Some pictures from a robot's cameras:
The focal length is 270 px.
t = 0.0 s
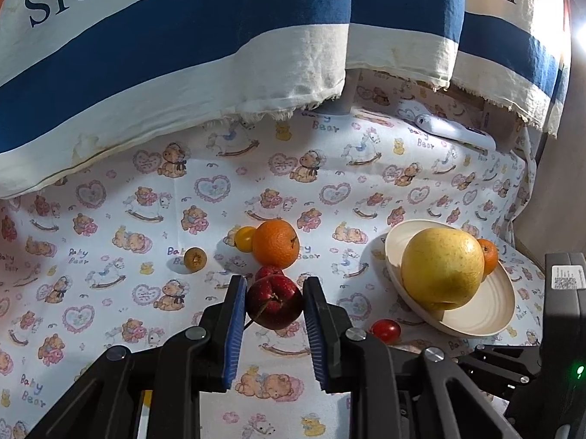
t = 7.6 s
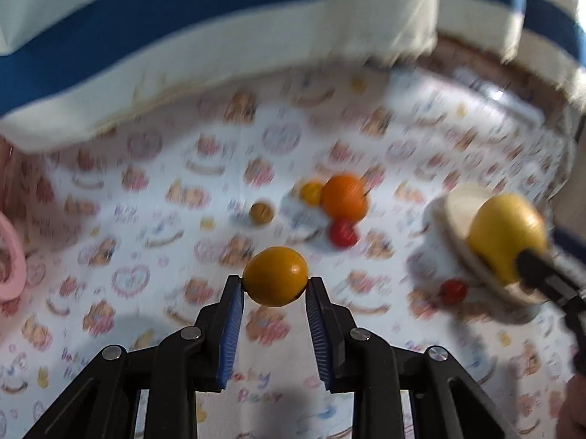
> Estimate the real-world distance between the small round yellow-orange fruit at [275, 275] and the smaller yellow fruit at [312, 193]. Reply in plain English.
My estimate is 166 mm.
